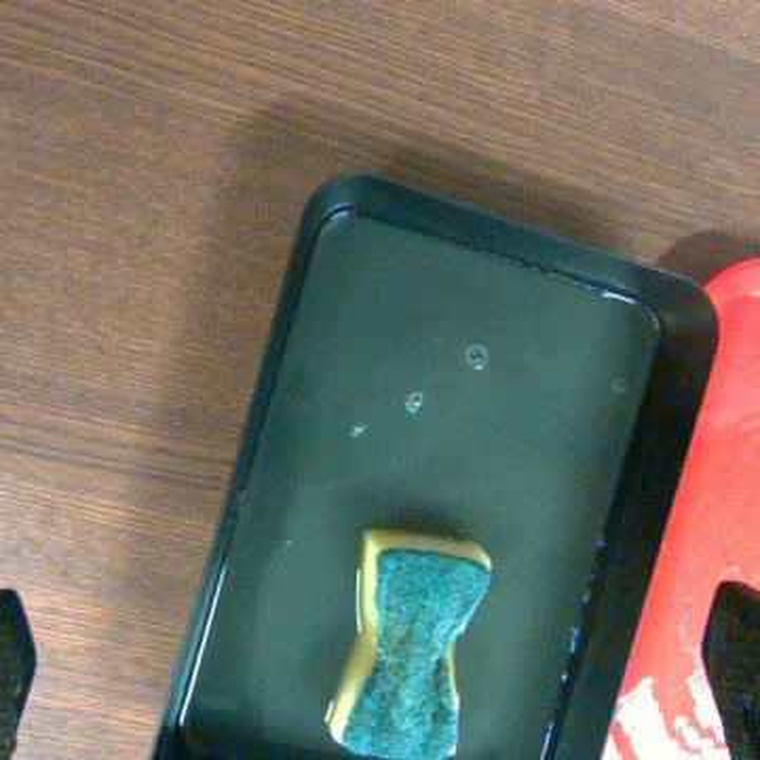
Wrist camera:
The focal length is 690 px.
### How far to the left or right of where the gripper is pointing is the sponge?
right by 9 millimeters

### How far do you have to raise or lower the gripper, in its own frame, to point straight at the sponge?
down by 189 millimeters

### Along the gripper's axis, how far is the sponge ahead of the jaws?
130 millimeters

